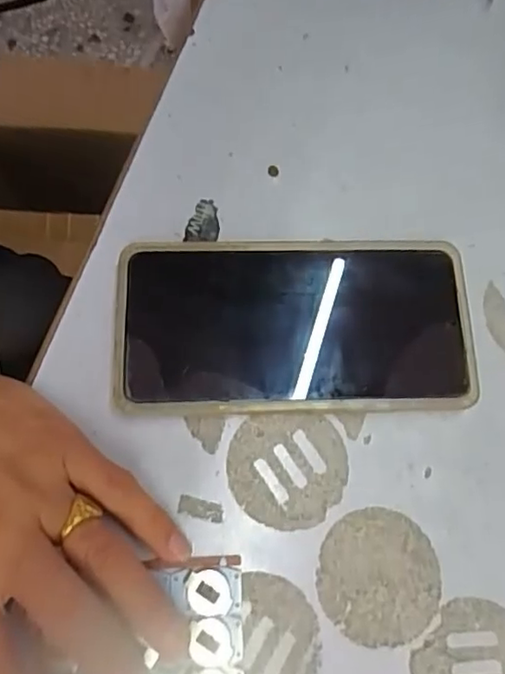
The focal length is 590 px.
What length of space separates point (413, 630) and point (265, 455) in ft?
0.313

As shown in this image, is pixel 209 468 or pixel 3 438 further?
pixel 209 468

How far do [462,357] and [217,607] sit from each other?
6.11 inches

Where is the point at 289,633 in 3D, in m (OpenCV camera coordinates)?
(0.015, 0.125, 0.260)

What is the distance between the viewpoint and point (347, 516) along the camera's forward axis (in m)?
0.273

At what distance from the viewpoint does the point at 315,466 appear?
27.7 cm

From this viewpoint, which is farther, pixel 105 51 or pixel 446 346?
pixel 105 51

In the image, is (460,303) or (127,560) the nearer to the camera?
(127,560)

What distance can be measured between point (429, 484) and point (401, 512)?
18mm

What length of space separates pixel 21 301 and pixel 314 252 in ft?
1.129

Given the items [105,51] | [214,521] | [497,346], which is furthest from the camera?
[105,51]

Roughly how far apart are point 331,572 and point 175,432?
91 millimetres

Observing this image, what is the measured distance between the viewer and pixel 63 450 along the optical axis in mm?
249

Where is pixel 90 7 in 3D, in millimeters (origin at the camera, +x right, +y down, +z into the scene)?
(-351, -713, 1214)

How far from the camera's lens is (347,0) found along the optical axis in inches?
13.40

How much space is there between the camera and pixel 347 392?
0.898 feet

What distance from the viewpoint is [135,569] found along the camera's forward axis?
0.246 m

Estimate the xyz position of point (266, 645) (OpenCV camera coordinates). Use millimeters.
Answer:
(6, 129, 258)

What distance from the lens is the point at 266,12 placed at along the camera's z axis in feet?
1.072

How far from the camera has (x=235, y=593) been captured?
257mm

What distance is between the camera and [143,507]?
0.825 ft

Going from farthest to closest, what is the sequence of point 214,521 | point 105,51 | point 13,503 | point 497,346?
point 105,51
point 497,346
point 214,521
point 13,503

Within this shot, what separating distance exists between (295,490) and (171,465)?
0.057 meters
